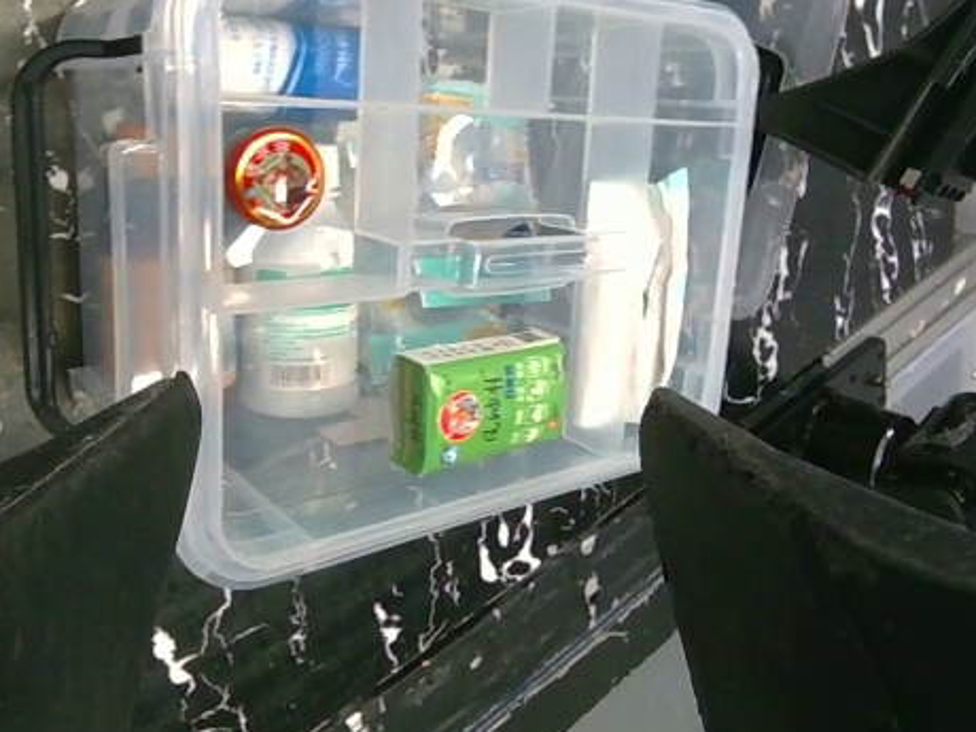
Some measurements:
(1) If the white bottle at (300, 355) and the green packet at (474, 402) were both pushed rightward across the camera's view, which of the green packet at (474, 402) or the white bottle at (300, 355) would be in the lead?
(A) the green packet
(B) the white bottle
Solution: A
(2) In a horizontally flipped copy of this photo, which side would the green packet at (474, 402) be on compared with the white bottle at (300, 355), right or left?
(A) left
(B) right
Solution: A
